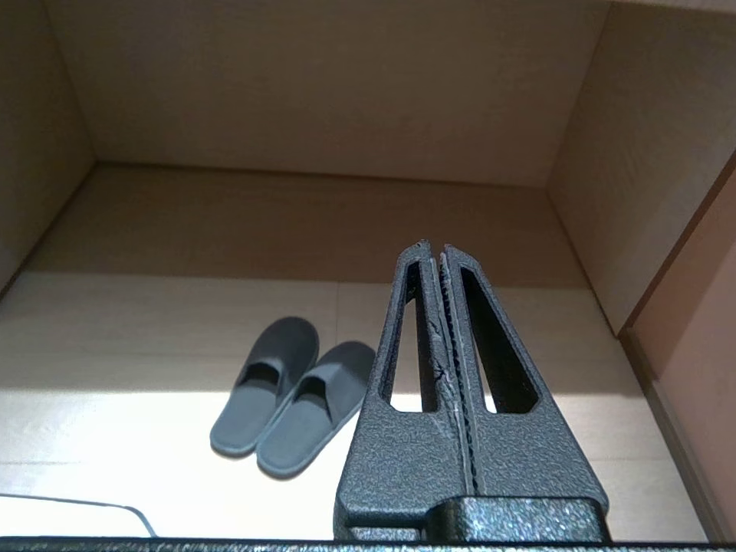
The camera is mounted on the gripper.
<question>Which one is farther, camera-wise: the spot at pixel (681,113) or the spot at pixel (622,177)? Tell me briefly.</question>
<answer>It's the spot at pixel (622,177).</answer>
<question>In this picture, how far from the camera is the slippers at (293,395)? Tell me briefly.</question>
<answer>Somewhere near 81.9 cm.</answer>
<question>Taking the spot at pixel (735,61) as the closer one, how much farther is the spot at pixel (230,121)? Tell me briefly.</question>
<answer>That's about 53.9 cm.</answer>
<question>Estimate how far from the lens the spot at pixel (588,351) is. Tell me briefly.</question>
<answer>Somewhere near 93.8 cm.</answer>
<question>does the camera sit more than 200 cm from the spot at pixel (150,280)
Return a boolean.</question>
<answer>False</answer>
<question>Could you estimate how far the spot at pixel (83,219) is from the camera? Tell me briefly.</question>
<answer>Depth: 112.8 cm.</answer>
